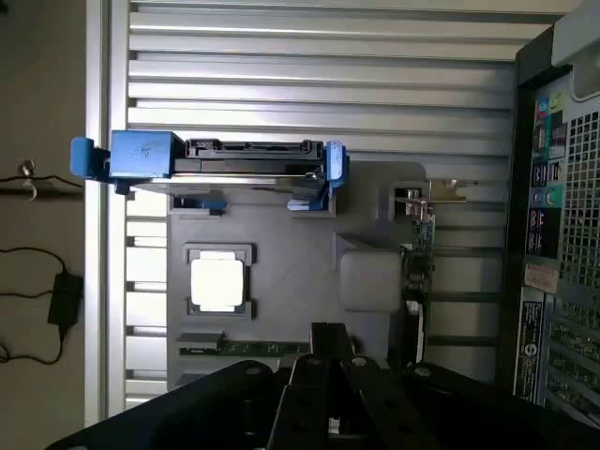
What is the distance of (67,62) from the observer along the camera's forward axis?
1.18 meters

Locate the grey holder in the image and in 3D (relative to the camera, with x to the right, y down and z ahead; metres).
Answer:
(300, 272), at (0.001, 0.036, 0.312)

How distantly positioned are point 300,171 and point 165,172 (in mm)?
58

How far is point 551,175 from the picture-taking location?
0.27 meters

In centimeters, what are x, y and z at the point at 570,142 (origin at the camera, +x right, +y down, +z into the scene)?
(18.7, -6.0, 25.2)

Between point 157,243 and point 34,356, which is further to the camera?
point 34,356

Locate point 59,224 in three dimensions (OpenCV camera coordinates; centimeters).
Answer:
(-77.0, -1.5, 117.4)

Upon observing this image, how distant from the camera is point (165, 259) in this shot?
320 millimetres

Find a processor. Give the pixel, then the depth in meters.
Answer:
(220, 282), 0.300 meters

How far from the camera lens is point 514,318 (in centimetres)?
30.2

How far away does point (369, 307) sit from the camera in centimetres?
17.5

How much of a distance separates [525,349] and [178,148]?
0.31m

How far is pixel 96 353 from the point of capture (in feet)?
1.06

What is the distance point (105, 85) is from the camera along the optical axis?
12.53 inches

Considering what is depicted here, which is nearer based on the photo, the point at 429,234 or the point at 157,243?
the point at 429,234

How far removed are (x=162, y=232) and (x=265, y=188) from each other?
0.17 metres

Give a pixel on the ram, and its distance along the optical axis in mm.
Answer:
(245, 349), 309 mm

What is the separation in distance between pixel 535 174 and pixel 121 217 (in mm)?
344

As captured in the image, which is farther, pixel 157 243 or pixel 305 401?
pixel 157 243

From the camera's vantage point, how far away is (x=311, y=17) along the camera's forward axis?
1.023ft
